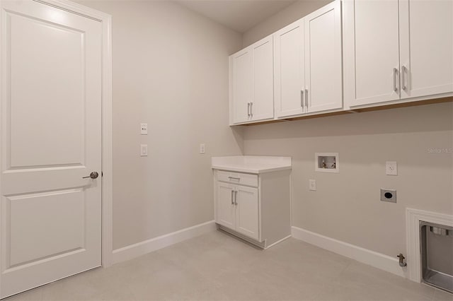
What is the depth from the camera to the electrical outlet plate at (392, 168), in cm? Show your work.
Edges: (391, 161), (391, 175)
True size across the line of sight: about 12.9 cm
Size in the image = 175 - 161 = 14 px
Focal length: about 210 px
Depth = focal length * true size / size in the image = 210 * 12.9 / 14 = 193.5 cm
